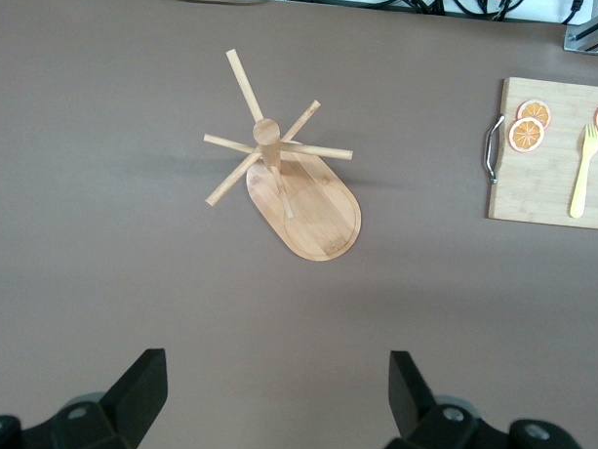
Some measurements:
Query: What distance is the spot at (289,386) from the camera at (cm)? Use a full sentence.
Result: The estimated depth of the spot at (289,386) from the camera is 65.1 cm.
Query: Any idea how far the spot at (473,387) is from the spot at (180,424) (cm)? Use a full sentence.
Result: In the real scene, the spot at (473,387) and the spot at (180,424) are separated by 52.0 cm, point to point.
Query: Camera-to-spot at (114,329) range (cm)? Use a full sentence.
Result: The camera sees the spot at (114,329) at a depth of 63.2 cm.
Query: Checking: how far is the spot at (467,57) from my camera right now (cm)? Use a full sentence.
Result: Measured from the camera, the spot at (467,57) is 63.9 cm away.
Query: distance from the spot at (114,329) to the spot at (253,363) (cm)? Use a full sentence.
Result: The straight-line distance between the spot at (114,329) and the spot at (253,363) is 24.0 cm.
